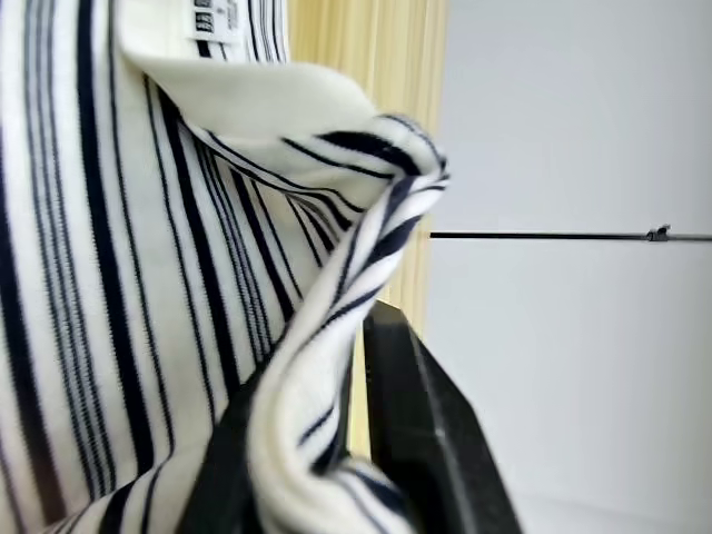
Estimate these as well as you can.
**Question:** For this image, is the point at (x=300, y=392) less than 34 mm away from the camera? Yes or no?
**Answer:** no

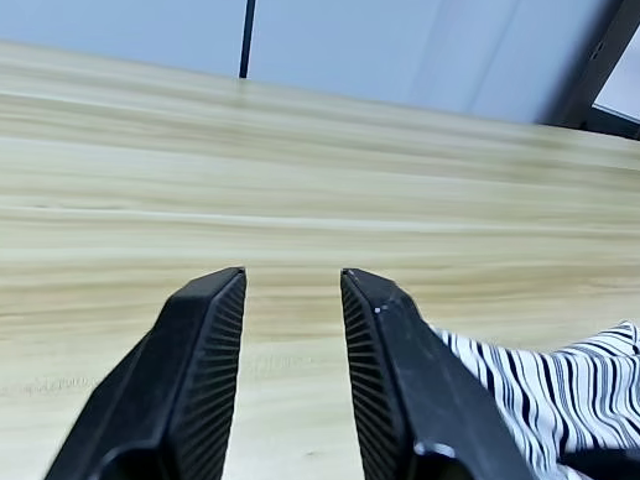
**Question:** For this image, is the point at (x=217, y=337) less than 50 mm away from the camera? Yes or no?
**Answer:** no

